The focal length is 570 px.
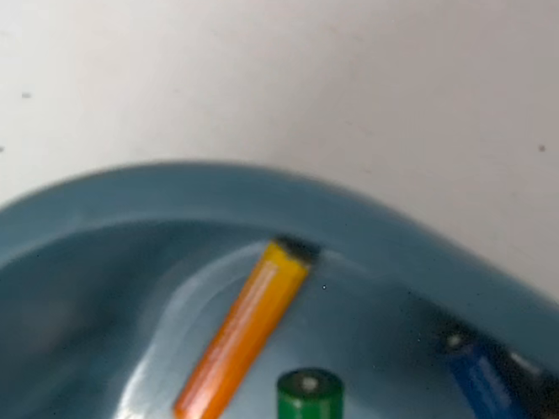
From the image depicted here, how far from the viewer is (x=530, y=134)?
0.110 metres

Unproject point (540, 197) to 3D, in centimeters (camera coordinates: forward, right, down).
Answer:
(11.1, 5.2, -0.2)

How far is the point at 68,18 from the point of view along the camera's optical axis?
11.8 centimetres

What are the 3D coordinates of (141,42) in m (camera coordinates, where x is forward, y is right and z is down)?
(0.117, -0.028, -0.031)

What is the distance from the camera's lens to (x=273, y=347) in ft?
0.396

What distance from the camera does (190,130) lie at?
11.8cm

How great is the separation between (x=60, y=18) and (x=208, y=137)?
0.123ft

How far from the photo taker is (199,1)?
4.50 inches

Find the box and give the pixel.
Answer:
[182, 189]

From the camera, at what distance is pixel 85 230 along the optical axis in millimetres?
63

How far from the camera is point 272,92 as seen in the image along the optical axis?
11.5 cm

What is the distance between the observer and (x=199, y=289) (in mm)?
121

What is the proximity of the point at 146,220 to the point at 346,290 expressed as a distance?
64 millimetres

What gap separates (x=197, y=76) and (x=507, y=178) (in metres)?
0.065
